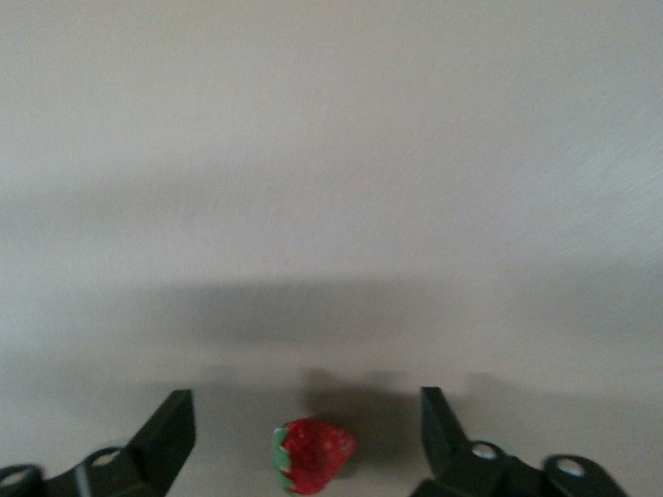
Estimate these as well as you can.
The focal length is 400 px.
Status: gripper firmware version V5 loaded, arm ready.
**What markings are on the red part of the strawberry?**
Small seed-like specks.

**Estimate the vertical offset, in the end effector's frame, from the end-effector axis to the strawberry at (311, 456). Reply in plain English.**
For the arm to point straight at the strawberry at (311, 456), its up/down shift in the gripper's own frame is 29 mm down.

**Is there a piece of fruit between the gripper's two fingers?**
Yes, there is a strawberry between the two fingers.

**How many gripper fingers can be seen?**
Two fingers.

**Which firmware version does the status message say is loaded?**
The gripper firmware version loaded is V5.

